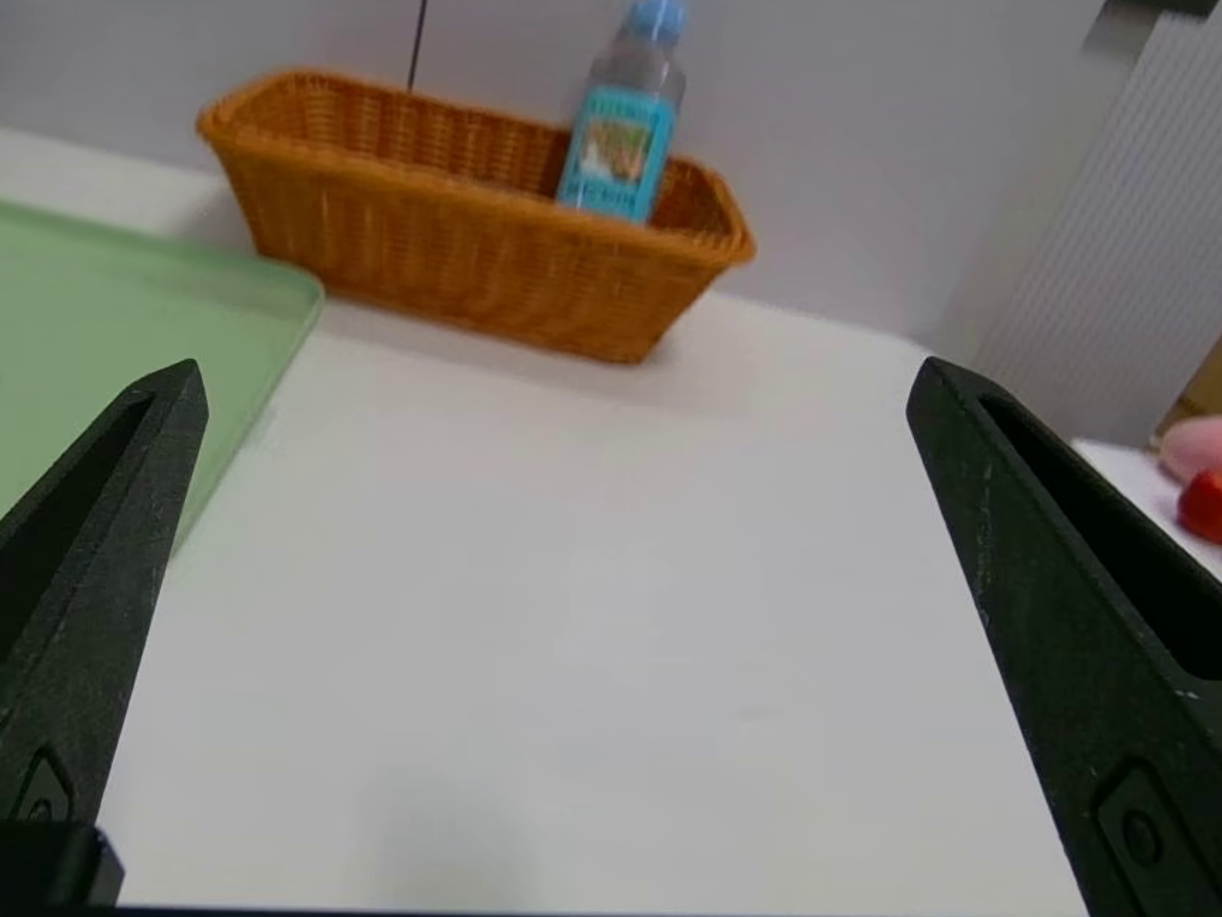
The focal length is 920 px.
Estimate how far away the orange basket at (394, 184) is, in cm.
45.5
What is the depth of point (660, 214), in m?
0.601
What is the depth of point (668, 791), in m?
0.262
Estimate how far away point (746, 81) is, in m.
0.581
